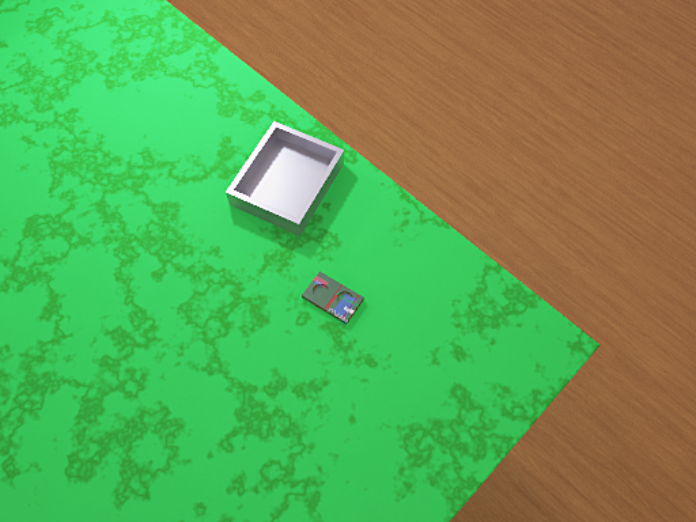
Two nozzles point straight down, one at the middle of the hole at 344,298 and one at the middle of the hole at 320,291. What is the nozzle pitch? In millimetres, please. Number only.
36
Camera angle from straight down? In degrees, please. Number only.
27
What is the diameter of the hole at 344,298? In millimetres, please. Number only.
23
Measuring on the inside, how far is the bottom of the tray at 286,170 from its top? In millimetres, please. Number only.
28
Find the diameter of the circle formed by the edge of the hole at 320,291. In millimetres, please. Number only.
23
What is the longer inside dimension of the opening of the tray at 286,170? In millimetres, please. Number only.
130
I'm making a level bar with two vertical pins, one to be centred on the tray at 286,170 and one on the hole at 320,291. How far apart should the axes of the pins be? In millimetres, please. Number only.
194
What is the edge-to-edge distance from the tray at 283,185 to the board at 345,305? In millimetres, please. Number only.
68
